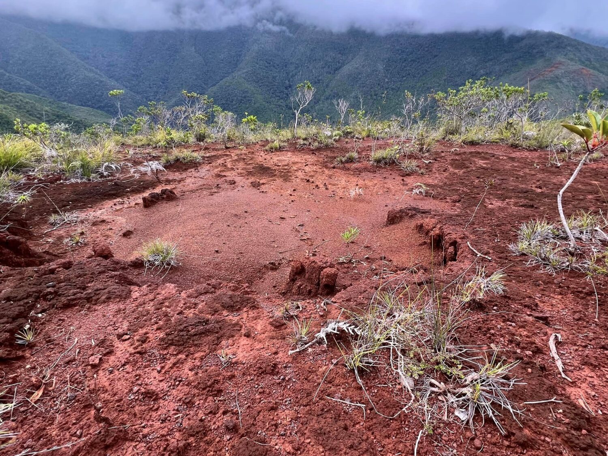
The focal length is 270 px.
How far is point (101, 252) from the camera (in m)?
2.58
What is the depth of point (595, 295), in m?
1.60
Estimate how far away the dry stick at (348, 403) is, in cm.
121.0
